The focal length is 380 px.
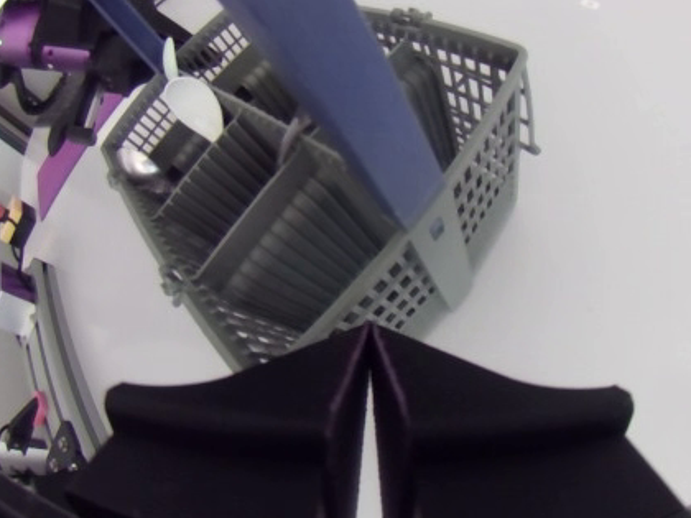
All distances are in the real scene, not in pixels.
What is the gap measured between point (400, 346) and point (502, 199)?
5.09 inches

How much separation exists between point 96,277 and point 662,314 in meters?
0.512

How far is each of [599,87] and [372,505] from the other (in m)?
0.324

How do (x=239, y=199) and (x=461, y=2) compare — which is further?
(x=461, y=2)

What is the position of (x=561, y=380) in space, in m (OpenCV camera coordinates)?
(0.114, 0.067, 0.169)

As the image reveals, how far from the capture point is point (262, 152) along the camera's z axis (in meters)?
0.185

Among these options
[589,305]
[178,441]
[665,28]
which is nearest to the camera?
[178,441]

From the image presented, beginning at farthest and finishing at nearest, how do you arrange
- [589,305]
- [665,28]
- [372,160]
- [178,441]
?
1. [665,28]
2. [589,305]
3. [372,160]
4. [178,441]

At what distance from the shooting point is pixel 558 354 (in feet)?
0.571

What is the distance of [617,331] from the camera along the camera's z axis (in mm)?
163

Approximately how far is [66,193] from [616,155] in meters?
0.714

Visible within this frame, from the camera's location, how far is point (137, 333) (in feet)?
0.997

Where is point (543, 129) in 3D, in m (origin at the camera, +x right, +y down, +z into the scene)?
(0.135, -0.088, 0.219)

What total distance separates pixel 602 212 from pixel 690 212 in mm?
66

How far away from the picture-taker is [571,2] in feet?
0.803

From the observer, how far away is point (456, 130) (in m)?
0.170

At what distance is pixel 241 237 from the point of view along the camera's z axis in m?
0.146

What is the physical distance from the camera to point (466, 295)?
0.198 metres

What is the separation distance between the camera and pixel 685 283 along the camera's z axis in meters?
0.151

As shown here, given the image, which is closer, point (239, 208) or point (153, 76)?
point (239, 208)

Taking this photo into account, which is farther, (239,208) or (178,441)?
(239,208)

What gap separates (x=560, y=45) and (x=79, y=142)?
381 millimetres

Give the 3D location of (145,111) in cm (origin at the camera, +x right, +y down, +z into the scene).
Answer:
(-14.3, -10.0, 22.1)
